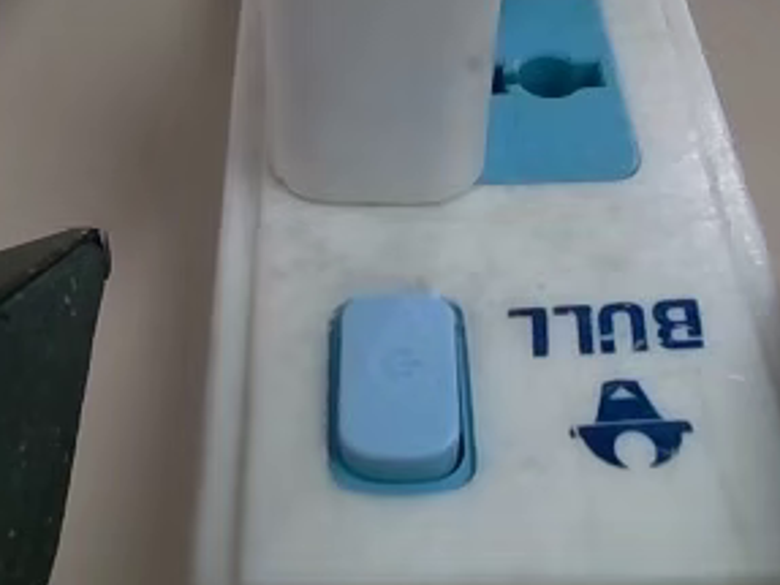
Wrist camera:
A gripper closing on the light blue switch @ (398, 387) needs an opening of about 1cm.
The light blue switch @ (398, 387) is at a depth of 9cm.
